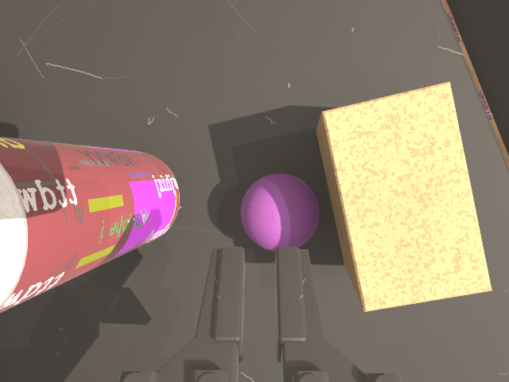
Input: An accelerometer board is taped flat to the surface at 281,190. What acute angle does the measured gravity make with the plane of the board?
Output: Approx. 52 deg
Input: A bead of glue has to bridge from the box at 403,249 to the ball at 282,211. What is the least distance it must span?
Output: Approx. 0.7 cm
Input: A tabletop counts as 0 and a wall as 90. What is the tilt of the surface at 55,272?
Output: Approx. 90 deg
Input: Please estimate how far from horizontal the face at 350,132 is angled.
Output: Approx. 0 deg
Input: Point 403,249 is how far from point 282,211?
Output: Approx. 5.7 cm
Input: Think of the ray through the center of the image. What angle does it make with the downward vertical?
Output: Approx. 8 deg
